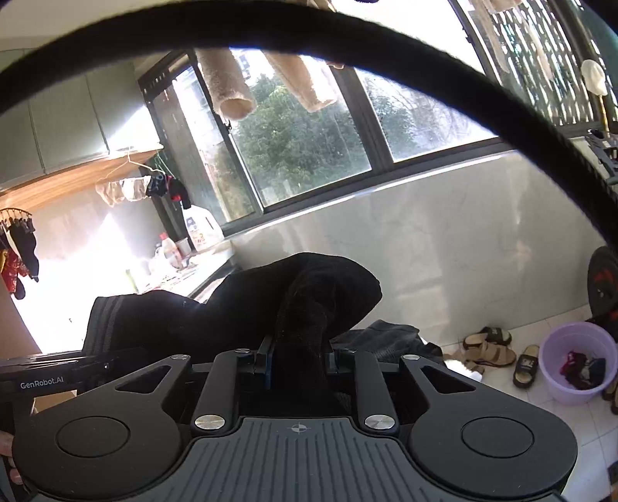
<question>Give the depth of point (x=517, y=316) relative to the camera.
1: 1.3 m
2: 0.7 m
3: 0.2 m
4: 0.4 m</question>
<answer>1</answer>
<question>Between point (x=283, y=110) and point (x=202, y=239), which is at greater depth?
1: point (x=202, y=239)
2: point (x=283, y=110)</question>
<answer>1</answer>
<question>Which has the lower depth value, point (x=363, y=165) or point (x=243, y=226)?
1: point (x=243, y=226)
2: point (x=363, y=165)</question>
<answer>2</answer>
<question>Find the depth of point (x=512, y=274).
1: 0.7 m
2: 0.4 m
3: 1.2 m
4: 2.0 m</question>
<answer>3</answer>
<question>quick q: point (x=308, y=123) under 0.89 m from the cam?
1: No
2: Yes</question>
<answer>1</answer>
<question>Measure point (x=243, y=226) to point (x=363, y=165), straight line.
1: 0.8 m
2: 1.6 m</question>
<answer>1</answer>
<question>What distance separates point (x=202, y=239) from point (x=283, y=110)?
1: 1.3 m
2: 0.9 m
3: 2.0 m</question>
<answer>2</answer>
